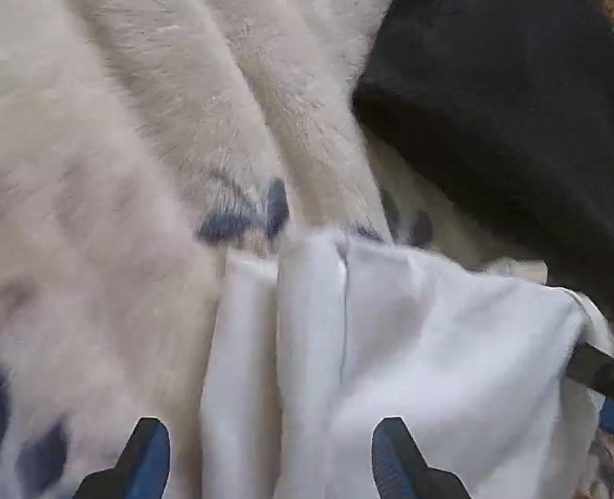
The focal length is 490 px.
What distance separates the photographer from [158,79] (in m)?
0.138

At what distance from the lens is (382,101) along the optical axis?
17.5 cm

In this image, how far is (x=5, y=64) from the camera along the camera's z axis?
11.1 cm

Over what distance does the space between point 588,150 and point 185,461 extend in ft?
0.791

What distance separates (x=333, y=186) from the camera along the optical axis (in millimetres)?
167

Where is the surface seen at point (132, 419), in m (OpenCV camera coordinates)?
(-0.046, 0.044, 0.116)

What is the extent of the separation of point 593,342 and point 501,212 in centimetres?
7.9

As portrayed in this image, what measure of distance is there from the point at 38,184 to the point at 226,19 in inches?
3.46

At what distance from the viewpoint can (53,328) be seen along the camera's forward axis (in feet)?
0.357

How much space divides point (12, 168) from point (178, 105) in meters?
0.054

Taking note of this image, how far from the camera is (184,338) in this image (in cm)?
12.9

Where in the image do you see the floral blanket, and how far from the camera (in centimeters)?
(29, 80), 11.4 centimeters

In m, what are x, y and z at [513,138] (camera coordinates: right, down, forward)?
(0.086, -0.048, 0.186)

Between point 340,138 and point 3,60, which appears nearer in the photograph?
point 3,60

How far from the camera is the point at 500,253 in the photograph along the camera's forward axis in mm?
224

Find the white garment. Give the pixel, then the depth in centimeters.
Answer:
[343,397], 13.4 centimeters

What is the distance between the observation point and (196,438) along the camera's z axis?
12.4cm

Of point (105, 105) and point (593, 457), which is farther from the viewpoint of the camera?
point (593, 457)

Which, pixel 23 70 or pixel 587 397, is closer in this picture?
pixel 23 70
